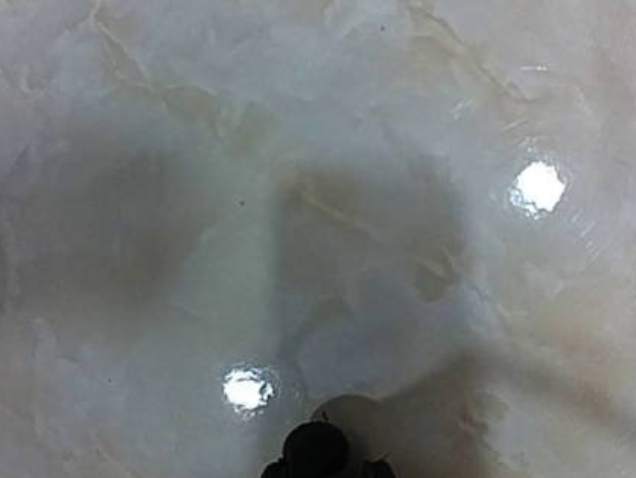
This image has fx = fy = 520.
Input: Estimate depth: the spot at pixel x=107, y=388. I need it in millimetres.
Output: Around 115 millimetres.
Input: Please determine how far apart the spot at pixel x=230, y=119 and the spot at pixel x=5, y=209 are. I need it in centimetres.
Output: 7.1 centimetres
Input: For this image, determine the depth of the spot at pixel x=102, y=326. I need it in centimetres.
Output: Depth: 11.4 centimetres.
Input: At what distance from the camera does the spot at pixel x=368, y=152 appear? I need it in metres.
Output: Around 0.098 metres.
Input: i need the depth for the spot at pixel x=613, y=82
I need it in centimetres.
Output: 8.5 centimetres.
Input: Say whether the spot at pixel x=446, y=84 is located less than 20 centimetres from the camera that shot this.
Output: yep
